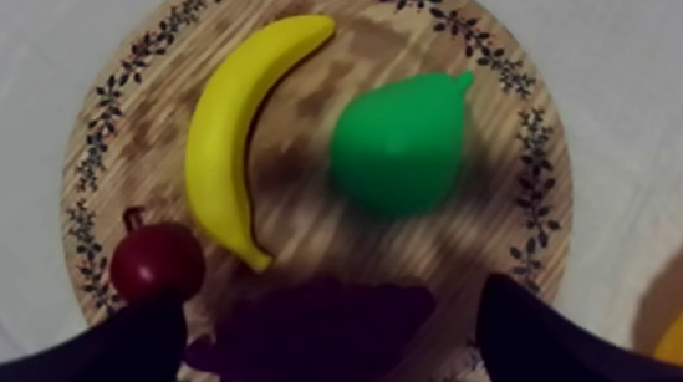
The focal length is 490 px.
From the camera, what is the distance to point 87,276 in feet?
0.870

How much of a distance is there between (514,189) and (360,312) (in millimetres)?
107

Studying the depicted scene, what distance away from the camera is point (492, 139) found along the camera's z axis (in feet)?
0.843

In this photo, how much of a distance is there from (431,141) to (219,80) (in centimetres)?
11.4

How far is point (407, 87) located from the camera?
231 millimetres

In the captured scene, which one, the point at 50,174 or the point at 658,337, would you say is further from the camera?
the point at 50,174

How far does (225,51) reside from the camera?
0.284m

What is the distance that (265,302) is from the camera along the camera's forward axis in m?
0.222

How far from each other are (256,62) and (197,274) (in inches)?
4.68

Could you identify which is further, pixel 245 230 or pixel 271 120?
pixel 271 120

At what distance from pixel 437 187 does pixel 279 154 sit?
9.3 centimetres

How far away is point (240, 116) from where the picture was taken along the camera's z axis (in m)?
0.251

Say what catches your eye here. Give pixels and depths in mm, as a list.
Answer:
- pear (398, 142): 223 mm
- grapes (305, 335): 220 mm

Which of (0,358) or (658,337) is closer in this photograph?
(658,337)

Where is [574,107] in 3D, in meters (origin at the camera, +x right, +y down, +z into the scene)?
(0.141, -0.051, 0.267)

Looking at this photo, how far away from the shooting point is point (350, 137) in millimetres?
227

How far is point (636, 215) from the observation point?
253mm

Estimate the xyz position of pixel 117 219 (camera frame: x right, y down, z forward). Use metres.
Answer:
(-0.136, 0.018, 0.272)
